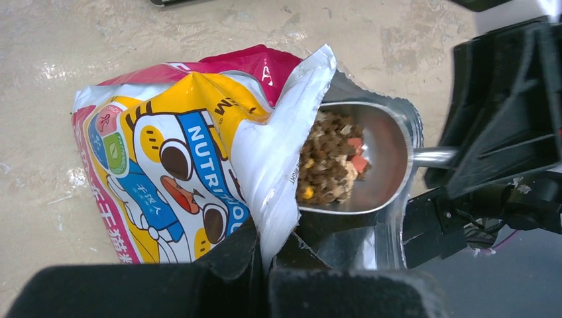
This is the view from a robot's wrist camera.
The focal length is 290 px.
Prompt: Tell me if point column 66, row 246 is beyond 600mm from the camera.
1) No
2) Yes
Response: 1) No

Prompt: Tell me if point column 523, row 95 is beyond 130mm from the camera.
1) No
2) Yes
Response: 2) Yes

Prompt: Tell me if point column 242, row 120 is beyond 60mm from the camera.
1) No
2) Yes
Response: 2) Yes

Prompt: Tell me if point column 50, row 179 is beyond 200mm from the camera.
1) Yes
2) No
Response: 1) Yes

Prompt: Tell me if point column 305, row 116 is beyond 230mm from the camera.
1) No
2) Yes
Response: 1) No

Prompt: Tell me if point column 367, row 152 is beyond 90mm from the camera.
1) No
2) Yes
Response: 2) Yes

